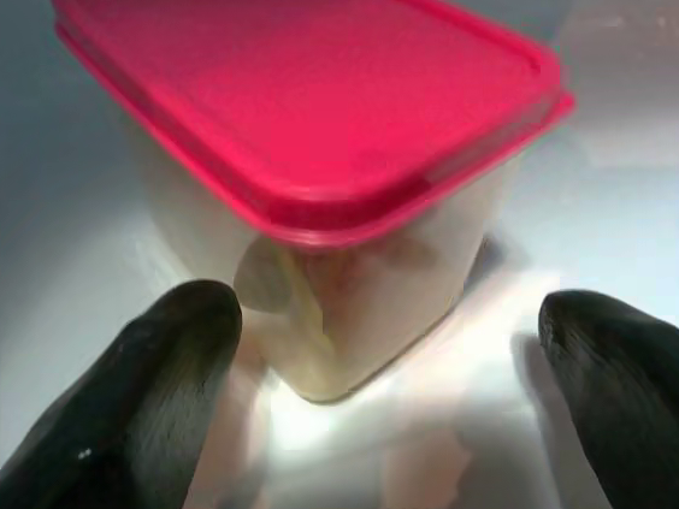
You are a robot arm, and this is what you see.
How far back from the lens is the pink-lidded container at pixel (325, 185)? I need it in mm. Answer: 69 millimetres
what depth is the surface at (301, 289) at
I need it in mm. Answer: 87 millimetres
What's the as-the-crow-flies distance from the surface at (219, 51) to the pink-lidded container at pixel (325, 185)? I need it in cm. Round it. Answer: 5 centimetres
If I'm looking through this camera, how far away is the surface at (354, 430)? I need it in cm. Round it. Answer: 11 centimetres
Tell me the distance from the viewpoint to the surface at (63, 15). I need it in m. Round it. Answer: 0.11 metres
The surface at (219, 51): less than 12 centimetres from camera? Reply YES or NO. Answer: YES
